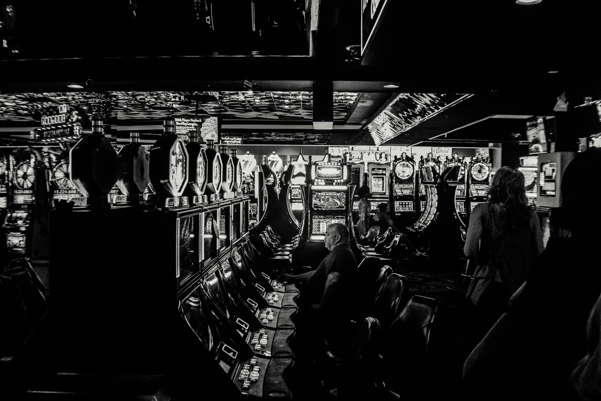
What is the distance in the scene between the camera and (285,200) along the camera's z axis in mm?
7773

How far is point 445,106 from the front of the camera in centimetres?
543

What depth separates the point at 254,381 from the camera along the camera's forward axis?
2.43 meters

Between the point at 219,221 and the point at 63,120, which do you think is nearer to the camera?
the point at 219,221

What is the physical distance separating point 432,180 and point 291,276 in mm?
5934

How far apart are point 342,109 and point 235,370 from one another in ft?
24.5

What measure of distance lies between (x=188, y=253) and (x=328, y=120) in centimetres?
312

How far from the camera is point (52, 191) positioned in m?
7.98

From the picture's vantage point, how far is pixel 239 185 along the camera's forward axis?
510 centimetres

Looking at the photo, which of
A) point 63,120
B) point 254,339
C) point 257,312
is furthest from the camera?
point 63,120

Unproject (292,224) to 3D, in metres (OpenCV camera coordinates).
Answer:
(-0.15, 0.48, 7.88)

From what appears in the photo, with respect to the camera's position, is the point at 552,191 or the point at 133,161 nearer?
the point at 133,161

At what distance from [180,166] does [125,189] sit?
43 cm

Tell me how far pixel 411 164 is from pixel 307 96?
4.85m

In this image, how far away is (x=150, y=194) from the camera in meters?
3.28

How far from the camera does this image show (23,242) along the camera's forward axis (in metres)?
8.31

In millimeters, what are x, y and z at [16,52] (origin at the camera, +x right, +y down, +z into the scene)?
(-2715, -1418, 3803)

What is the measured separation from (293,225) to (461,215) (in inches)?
211

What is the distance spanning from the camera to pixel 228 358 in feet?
8.16

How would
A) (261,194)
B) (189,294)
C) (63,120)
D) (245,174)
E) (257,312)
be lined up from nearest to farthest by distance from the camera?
(189,294) < (257,312) < (63,120) < (261,194) < (245,174)

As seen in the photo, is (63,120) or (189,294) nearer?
(189,294)

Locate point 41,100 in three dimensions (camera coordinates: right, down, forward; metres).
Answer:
(-5.31, -2.05, 8.15)

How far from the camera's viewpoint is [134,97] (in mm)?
7938
